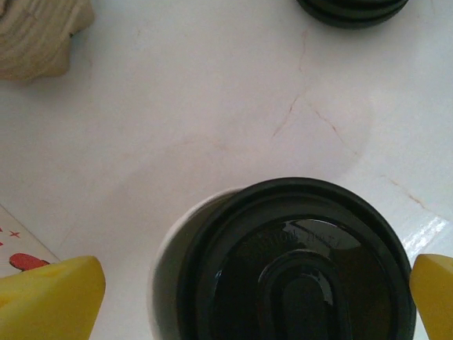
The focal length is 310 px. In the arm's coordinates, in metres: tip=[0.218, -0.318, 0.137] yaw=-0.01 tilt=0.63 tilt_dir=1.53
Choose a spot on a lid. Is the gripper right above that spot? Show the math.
Lid: pixel (295, 262)
Going straight down, the gripper lands at: (256, 268)
Gap right in the image ~ 0.013 m
Gap up in the image ~ 0.001 m
Image right, in the arm's axes = (cos(yaw), sin(yaw)) = (cos(-0.01), sin(-0.01)) = (1.000, -0.010)
Image up, in the arm's axes = (-sin(yaw), cos(yaw)) = (0.010, 1.000)
Move = gap right * image right + gap up * image up = 0.013 * (1.000, -0.010) + 0.001 * (0.010, 1.000) = (0.013, 0.001) m
Goal = tip + move = (0.218, -0.318) + (0.013, 0.001) = (0.231, -0.317) m
Length of the move = sqrt(0.013**2 + 0.001**2) = 0.013 m
Lined up (within 0.02 m)? 0.013 < 0.02, so yes
